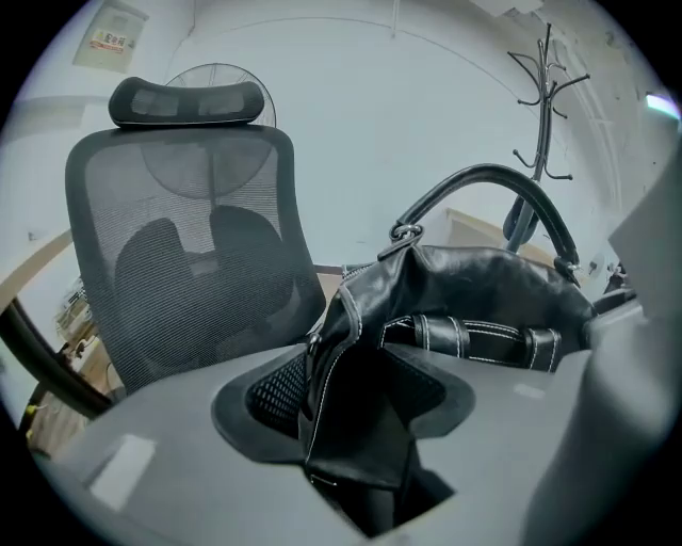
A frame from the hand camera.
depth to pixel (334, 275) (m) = 1.42
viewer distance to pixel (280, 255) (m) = 0.32
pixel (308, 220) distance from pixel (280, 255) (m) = 0.89
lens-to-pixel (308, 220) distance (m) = 1.14
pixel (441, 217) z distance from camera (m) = 1.15
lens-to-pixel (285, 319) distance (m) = 0.34
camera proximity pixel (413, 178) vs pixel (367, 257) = pixel (413, 178)
